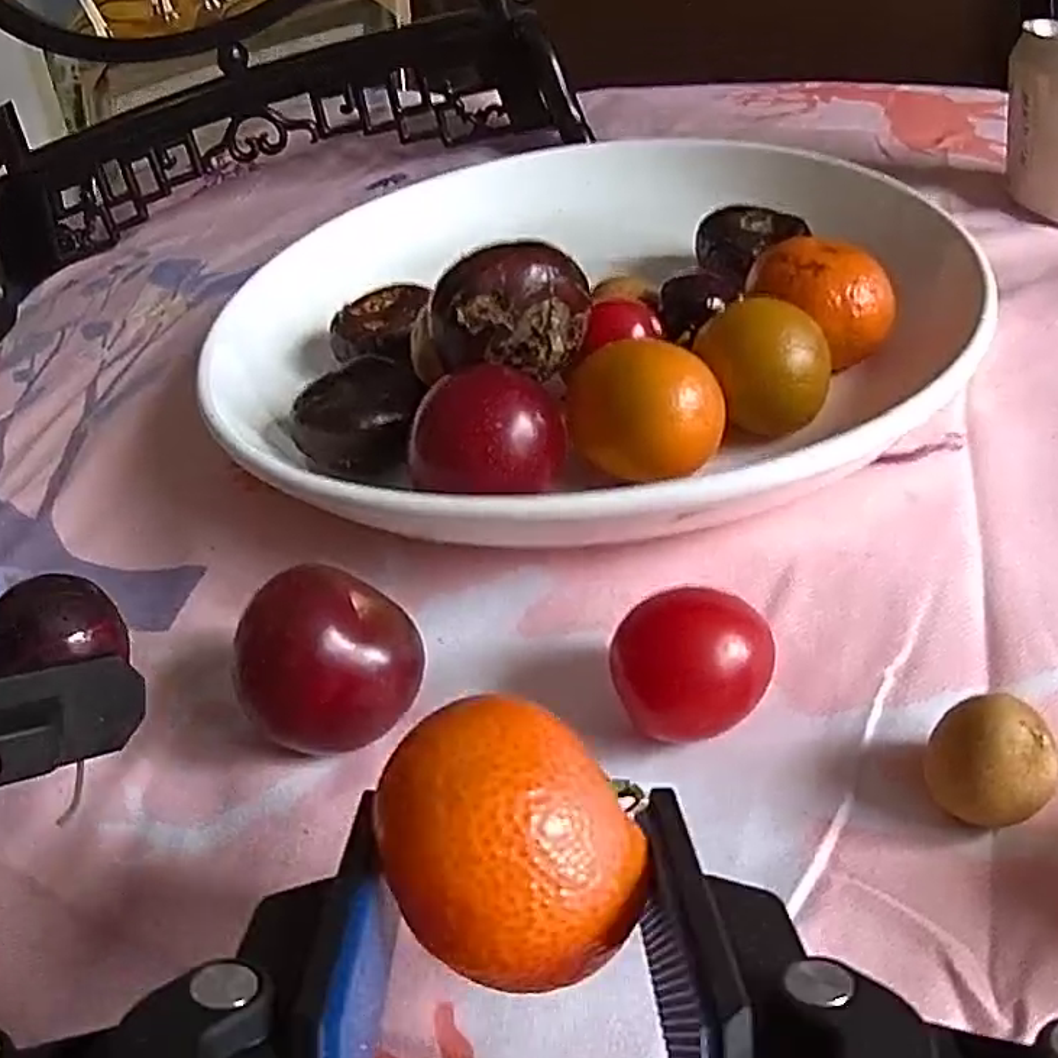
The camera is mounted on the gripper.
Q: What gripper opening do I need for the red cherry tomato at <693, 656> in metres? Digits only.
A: 0.032
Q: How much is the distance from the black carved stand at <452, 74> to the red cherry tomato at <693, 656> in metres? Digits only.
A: 0.449
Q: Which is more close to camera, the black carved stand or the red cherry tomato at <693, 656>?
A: red cherry tomato
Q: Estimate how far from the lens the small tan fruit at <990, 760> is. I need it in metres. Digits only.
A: 0.138
